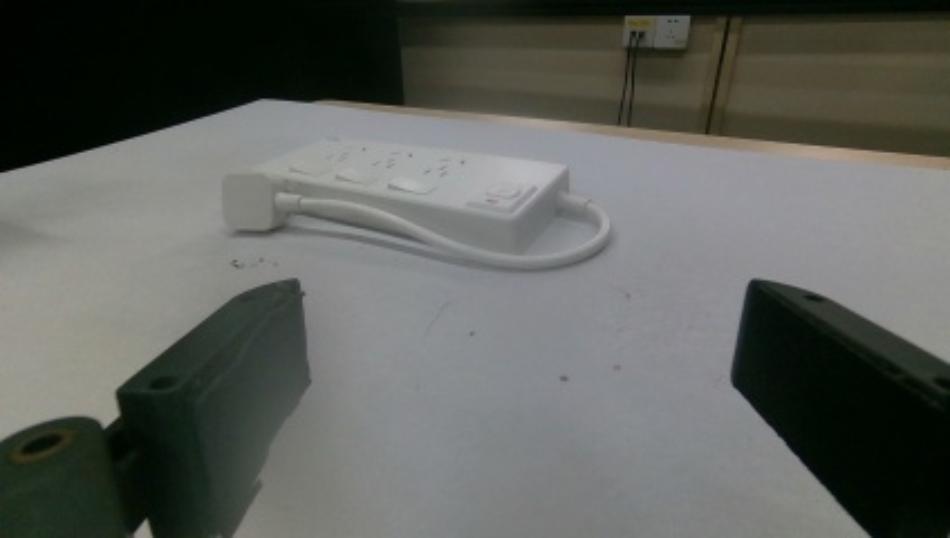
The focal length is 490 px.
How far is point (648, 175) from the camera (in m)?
0.358
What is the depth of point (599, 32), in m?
1.392
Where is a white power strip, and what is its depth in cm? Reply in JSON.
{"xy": [476, 200], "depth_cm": 26.9}
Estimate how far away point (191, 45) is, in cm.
93.2
